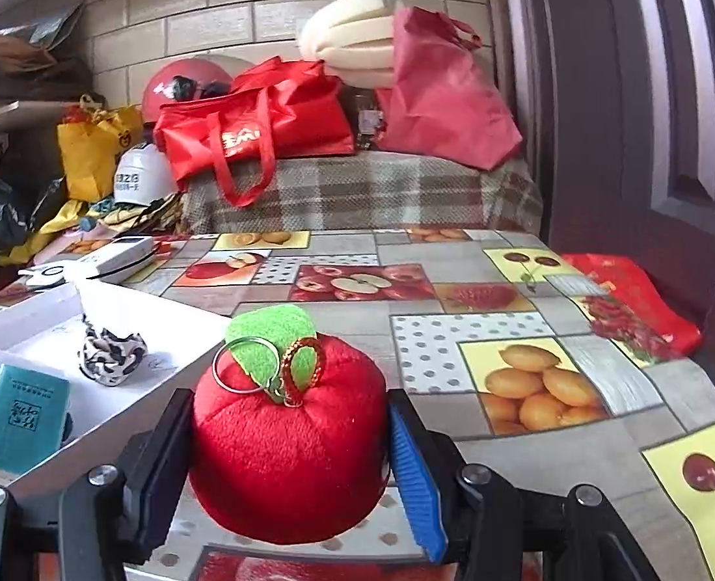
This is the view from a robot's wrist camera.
### Find the red plush apple. Give the pixel, then the depth in inches.
(288, 464), 3.7 inches

### For this image, is the camera closer to the spot at pixel (212, 567) or not, when compared with the spot at pixel (192, 278)?
Yes

### Where in the image do you see the black-and-white scrunchie, and how far from the camera (in inches)?
(112, 351), 10.2 inches

### Give the pixel coordinates of the teal tissue pack.
(21, 425)

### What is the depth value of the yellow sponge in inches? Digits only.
Can't see any yellow sponge

### Under 10 inches from the camera, the spot at pixel (414, 578)?
Yes

